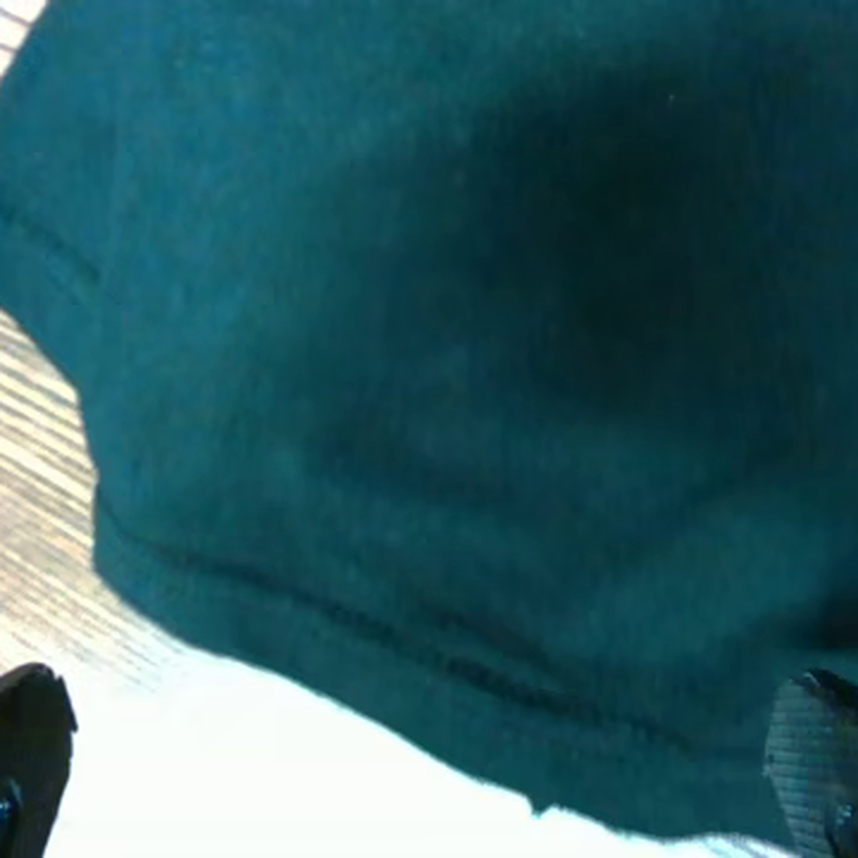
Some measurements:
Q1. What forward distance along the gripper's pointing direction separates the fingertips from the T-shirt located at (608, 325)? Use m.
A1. Approximately 0.036 m.

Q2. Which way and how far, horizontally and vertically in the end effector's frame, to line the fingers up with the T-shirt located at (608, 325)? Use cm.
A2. Go 2.7 cm right and 3.8 cm up.

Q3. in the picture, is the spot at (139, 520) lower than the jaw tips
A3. No.

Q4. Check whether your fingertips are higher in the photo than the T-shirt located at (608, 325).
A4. No.

